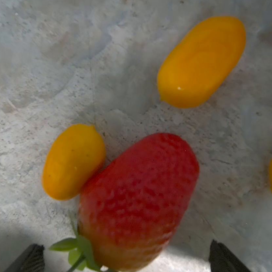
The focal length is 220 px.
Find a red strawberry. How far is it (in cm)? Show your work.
Position in the image: (136, 202)
Edges: (83, 186), (173, 234)
Apparent span = √((173 − 83)² + (234 − 186)²) = 102 px
Real span ≈ 4.0 cm
Distance = focal length × real span ÷ apparent span = 220 × 4.0 ÷ 102 = 8.6 cm
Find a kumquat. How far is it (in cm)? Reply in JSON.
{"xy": [74, 161], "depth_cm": 9.5}
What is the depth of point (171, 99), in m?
0.089
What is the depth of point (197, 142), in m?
0.102
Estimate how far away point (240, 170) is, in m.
0.098
